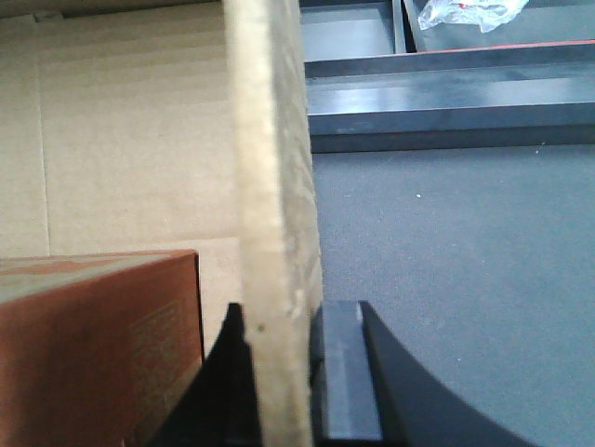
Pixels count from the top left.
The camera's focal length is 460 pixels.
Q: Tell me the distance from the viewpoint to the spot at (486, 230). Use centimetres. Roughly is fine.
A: Around 61 centimeters
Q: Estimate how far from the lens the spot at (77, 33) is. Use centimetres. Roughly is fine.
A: Around 27 centimeters
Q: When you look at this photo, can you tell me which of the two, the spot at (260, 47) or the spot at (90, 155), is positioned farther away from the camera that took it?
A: The spot at (90, 155)
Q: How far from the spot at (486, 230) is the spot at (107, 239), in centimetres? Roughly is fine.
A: Around 50 centimeters
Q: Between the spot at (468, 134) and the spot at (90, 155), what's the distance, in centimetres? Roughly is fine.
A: Around 57 centimeters
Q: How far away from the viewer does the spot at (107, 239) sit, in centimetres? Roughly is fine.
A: Around 26 centimeters
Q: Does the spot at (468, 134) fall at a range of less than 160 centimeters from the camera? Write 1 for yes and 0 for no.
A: 1
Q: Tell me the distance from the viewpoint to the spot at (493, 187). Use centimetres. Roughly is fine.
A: Around 66 centimeters
